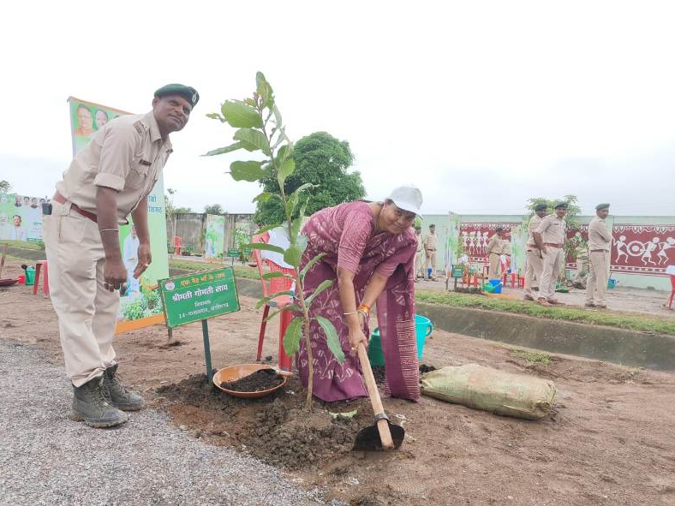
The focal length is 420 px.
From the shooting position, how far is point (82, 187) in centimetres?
225

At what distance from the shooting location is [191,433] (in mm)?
2268

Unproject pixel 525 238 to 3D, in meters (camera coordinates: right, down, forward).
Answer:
(5.50, -0.43, 12.40)

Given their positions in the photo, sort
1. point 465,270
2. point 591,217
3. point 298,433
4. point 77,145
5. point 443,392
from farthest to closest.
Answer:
1. point 591,217
2. point 465,270
3. point 77,145
4. point 443,392
5. point 298,433

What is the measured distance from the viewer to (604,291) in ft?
23.4

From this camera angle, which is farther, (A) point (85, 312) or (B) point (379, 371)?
(B) point (379, 371)

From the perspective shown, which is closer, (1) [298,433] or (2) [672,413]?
(1) [298,433]

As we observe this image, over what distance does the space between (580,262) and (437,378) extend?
10.7 metres

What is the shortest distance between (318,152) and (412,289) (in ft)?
50.1

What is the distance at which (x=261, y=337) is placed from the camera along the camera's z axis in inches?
144

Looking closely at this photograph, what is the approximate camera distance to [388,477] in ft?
6.23

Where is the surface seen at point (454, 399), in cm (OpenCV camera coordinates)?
(79, 99, 286)

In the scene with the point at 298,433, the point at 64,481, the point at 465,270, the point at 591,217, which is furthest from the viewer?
the point at 591,217

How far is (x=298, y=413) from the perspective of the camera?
235 centimetres

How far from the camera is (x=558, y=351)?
5259 millimetres

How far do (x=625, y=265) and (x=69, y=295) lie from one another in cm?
1312

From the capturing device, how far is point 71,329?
7.24ft

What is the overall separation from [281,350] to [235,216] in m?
15.3

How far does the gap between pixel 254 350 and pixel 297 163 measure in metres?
14.3

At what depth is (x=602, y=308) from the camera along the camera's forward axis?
7018 mm

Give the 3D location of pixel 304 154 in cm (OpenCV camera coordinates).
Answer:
(-137, -409, 1765)

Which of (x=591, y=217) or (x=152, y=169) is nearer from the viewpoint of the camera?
(x=152, y=169)

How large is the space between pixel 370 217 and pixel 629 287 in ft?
38.8
